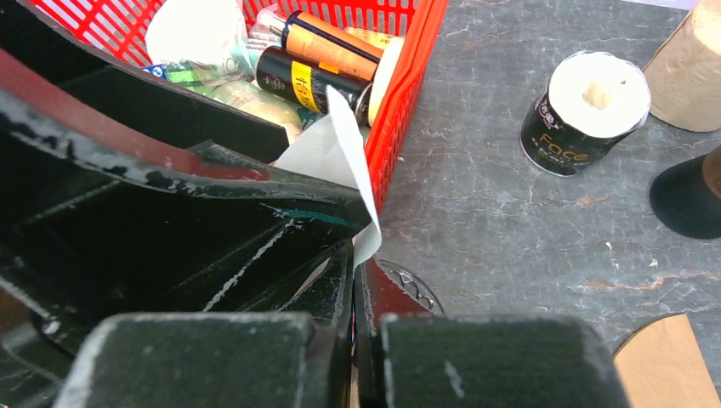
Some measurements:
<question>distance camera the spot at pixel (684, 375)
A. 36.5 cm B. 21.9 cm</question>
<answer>A</answer>
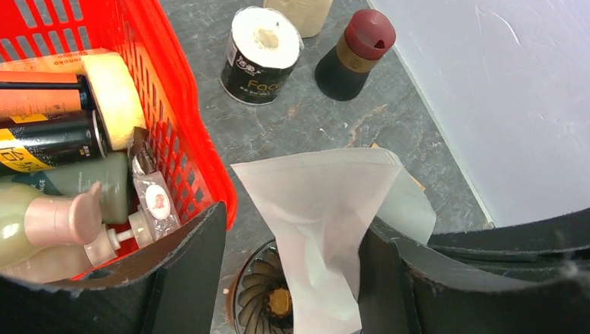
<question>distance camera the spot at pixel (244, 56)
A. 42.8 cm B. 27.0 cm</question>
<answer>A</answer>
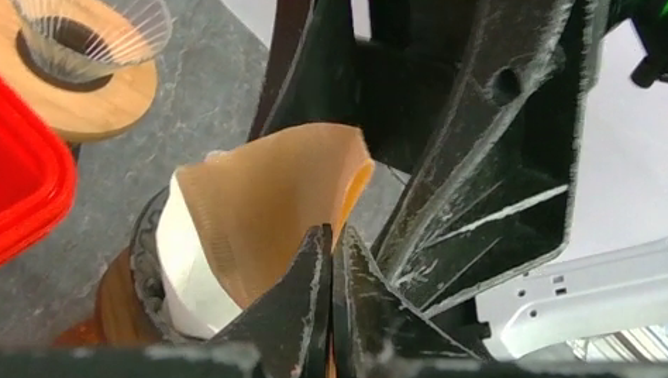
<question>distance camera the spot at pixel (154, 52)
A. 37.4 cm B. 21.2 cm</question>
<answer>A</answer>
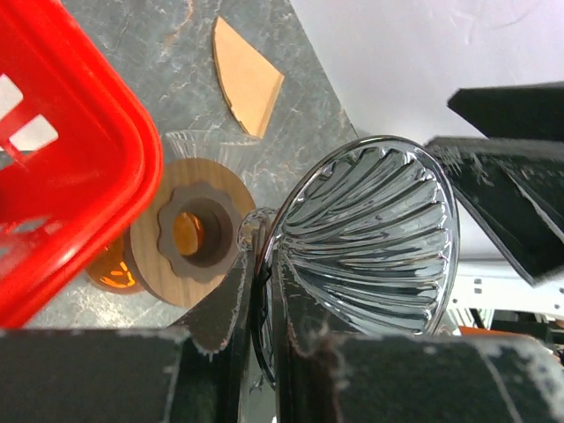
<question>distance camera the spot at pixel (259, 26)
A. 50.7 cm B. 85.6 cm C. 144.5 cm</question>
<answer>A</answer>
